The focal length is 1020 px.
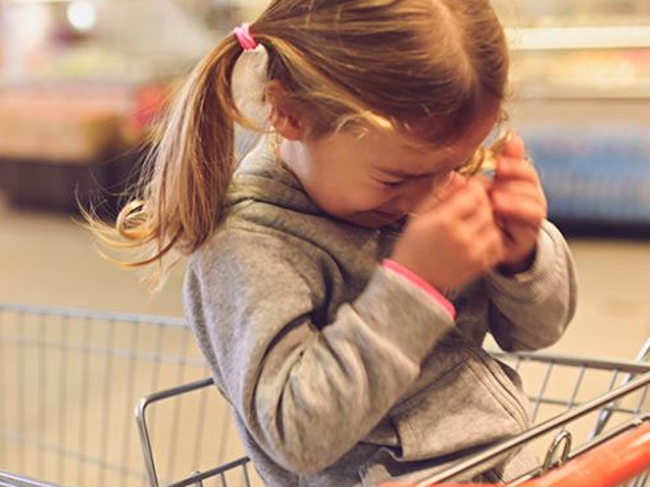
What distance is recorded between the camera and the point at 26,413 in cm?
293

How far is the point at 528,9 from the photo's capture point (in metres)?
6.10

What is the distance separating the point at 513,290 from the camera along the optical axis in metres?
1.15

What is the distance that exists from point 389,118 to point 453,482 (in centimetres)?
36

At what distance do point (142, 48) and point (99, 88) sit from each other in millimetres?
744

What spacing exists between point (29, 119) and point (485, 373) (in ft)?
19.5

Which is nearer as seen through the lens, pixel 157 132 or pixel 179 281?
pixel 157 132

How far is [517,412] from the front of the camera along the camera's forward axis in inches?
46.2

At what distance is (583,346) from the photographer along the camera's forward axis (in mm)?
3567

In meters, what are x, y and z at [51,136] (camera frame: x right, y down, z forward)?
(-1.78, -0.69, 6.54)

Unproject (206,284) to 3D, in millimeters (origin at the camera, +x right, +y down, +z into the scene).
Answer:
(-128, 44, 1106)

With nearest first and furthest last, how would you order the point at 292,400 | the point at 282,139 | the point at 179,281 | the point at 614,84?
the point at 292,400 < the point at 282,139 < the point at 179,281 < the point at 614,84

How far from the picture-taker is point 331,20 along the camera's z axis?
105cm

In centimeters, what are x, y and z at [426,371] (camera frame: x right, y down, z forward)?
(11, 14, 114)

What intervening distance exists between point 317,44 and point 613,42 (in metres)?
5.06

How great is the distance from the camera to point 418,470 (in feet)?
3.67

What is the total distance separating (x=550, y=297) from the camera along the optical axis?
1172mm

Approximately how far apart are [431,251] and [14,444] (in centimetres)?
196

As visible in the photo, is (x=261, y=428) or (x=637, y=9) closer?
(x=261, y=428)

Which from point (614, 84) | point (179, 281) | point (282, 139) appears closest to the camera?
point (282, 139)

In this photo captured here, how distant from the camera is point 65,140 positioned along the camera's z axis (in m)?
6.49

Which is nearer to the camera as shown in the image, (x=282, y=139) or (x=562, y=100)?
(x=282, y=139)

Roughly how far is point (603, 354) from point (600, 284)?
1.16 metres
